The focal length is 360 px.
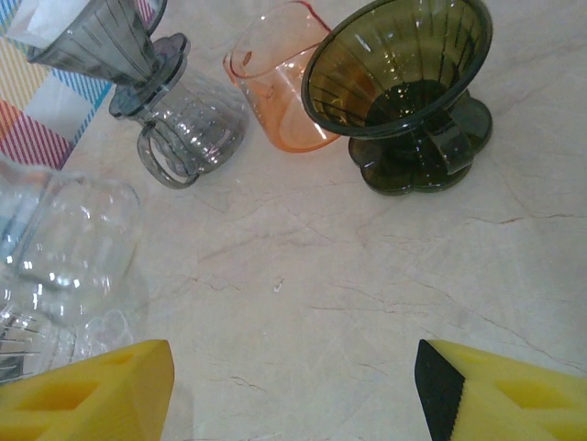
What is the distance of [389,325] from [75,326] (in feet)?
1.111

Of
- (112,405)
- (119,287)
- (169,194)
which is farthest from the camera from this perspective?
(169,194)

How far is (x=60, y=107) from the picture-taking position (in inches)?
25.97

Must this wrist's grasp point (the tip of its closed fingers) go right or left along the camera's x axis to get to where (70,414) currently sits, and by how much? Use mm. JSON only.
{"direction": "left", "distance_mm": 37}

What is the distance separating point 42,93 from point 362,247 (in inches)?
26.32

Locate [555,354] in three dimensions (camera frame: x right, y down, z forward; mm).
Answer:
(128, 64, 172)

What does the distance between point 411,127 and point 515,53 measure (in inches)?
5.81

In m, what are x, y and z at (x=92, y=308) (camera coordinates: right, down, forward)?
(-0.212, 0.093, 0.384)

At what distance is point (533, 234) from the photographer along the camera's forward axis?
0.653 feet

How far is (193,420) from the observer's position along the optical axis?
0.259 m

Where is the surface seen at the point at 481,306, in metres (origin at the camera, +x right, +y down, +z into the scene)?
(0.106, 0.047, 0.197)

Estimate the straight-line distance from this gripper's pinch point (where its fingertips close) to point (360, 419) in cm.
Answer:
14.0

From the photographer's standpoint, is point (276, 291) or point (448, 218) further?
point (276, 291)

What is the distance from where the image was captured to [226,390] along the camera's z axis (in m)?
0.257

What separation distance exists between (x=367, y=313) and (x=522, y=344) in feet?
0.275

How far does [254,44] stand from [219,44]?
0.241 m

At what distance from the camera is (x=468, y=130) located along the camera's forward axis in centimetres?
23.4

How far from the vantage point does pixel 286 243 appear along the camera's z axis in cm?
28.7

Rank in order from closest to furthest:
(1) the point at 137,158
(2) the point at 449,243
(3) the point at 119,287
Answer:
(2) the point at 449,243 < (3) the point at 119,287 < (1) the point at 137,158

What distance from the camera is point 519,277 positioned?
0.194 metres

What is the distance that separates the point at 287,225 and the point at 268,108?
103 mm

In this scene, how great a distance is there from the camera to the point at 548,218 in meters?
0.199

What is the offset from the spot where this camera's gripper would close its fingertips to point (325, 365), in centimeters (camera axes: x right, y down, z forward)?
(2.1, 5.6, 13.5)

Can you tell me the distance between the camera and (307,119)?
0.332m

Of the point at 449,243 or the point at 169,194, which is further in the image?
the point at 169,194

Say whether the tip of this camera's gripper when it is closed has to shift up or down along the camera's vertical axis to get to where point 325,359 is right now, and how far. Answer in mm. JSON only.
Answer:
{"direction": "down", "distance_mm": 53}

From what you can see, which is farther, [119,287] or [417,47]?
[119,287]
